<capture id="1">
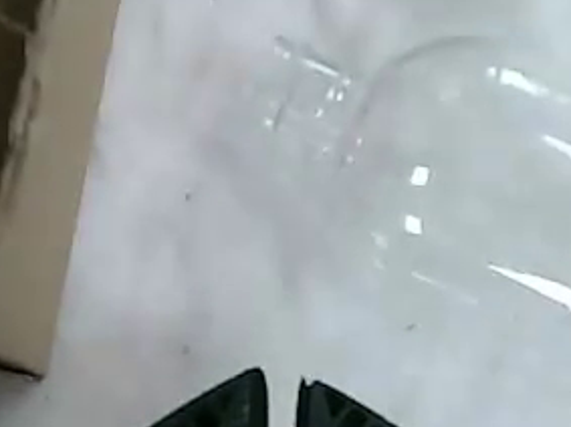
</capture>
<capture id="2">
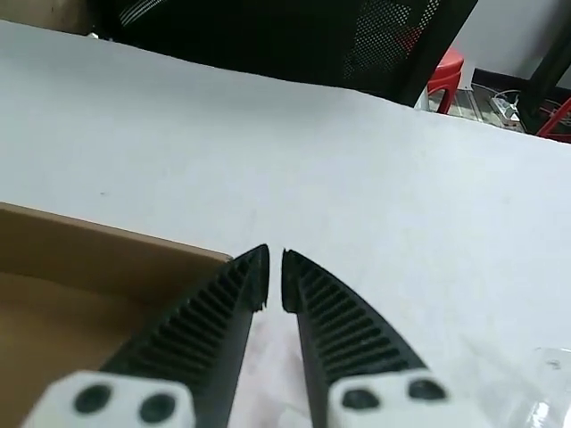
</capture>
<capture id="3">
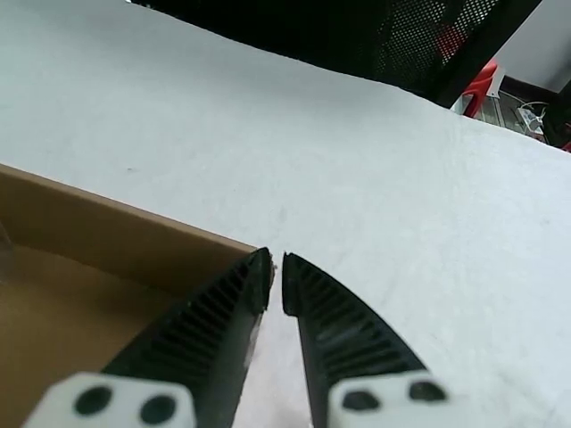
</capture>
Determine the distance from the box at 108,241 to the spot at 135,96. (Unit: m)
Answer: about 0.147 metres
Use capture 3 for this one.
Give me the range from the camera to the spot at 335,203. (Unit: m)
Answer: about 0.266 metres
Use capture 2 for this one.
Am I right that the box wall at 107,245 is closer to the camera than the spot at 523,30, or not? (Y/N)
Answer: Y
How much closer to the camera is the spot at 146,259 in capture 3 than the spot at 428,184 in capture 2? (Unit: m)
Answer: 0.144 metres
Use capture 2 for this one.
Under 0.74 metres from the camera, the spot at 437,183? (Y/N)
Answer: Y
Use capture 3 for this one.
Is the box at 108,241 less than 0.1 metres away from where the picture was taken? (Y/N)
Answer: N
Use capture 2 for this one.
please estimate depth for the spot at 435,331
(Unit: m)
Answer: about 0.231 metres
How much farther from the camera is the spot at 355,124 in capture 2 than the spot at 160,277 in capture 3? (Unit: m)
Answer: 0.175 metres
